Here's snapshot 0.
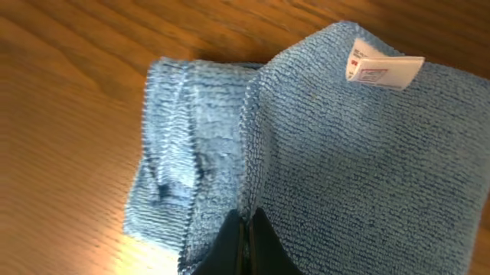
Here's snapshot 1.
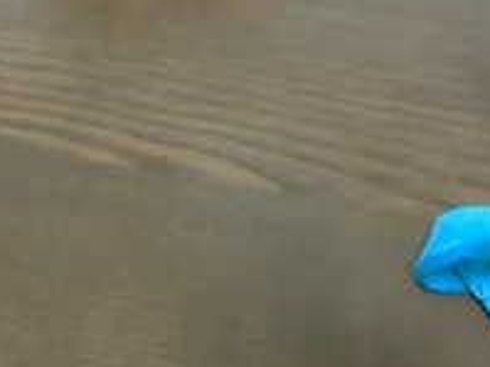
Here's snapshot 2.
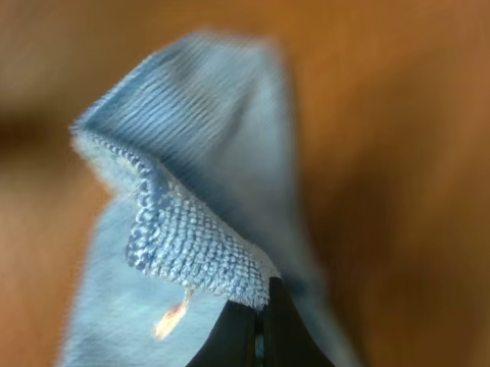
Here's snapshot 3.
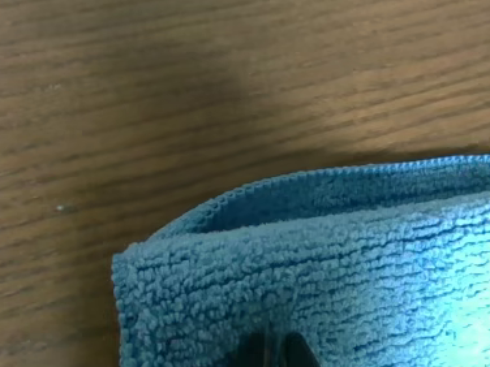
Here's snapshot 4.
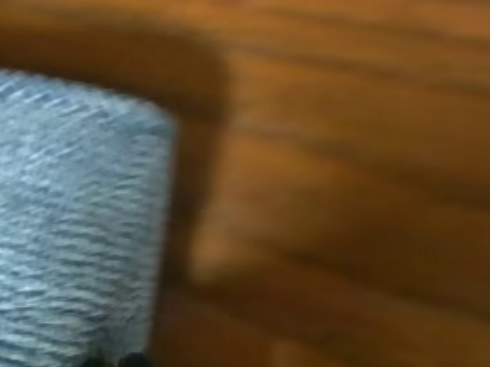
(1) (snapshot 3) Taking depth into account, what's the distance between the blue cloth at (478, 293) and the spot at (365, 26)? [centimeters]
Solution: 10.6 centimetres
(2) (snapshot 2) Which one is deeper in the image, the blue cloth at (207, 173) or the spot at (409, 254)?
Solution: The spot at (409, 254)
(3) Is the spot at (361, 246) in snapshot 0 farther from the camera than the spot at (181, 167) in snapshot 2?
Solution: Nope
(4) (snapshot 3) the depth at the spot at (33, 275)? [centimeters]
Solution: 13.0 centimetres
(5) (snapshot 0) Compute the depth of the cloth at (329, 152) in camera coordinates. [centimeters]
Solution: 12.3 centimetres
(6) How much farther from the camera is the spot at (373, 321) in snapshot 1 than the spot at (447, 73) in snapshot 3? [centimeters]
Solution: 12.1 centimetres
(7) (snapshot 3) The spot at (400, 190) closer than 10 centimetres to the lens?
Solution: Nope
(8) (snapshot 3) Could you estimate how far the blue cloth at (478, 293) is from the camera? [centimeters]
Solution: 11.6 centimetres
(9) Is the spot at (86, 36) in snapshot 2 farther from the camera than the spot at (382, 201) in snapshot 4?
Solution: Yep
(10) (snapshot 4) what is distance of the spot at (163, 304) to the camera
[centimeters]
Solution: 10.9 centimetres
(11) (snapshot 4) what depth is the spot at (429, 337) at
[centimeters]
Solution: 10.4 centimetres
